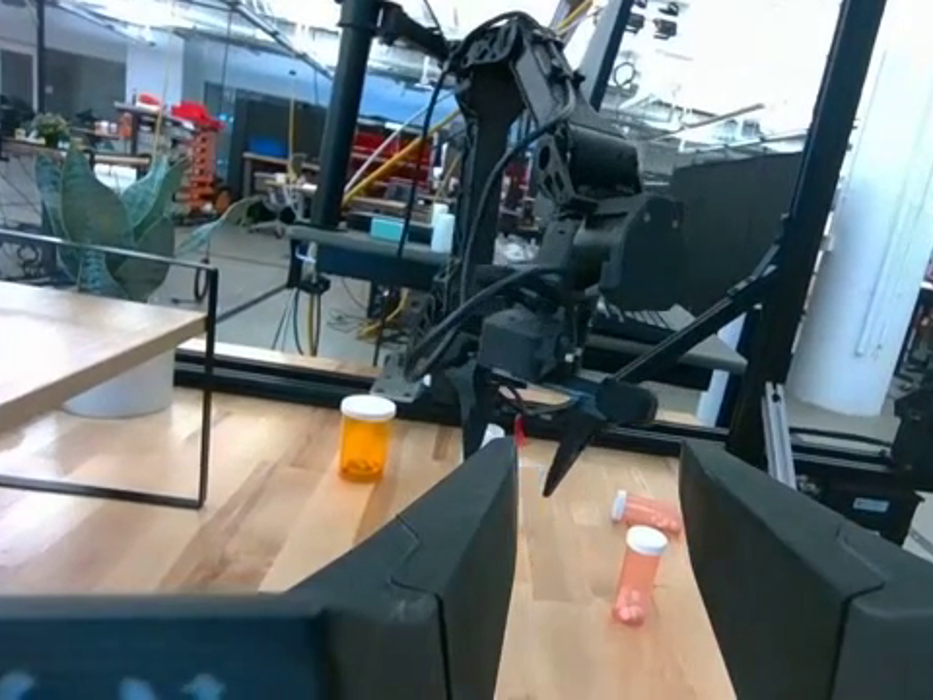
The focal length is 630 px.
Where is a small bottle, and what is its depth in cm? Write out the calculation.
Position in the image: (644, 537)
Edge pixels: (624, 623), (649, 528)
Apparent span = sqrt((649 - 624)**2 + (623 - 528)**2) = 98 px
Real span ~ 6.7 cm
Distance from the camera = focal length * real span / apparent span = 630 * 6.7 / 98 = 43.1 cm
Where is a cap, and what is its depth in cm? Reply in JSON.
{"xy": [364, 407], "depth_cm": 53.8}
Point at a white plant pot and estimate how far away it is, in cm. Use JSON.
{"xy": [135, 395], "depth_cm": 56.7}
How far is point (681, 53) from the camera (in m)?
4.00
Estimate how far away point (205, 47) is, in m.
3.66
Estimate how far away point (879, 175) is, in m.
3.46
